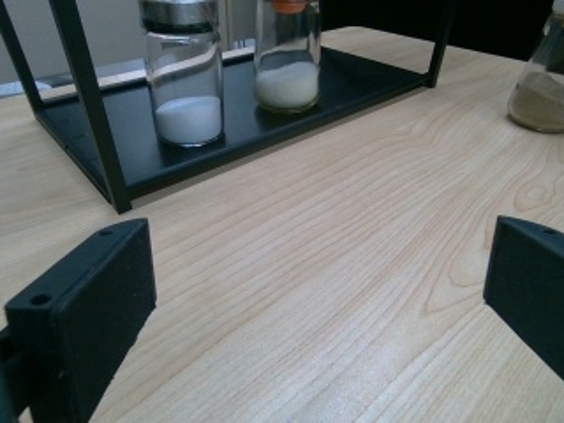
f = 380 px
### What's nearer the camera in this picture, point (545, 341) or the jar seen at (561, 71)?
point (545, 341)

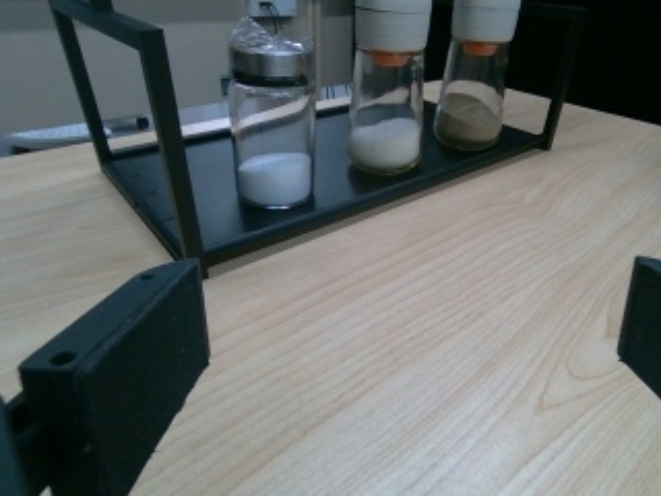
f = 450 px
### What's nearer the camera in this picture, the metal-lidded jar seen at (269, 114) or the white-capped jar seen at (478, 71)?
the metal-lidded jar

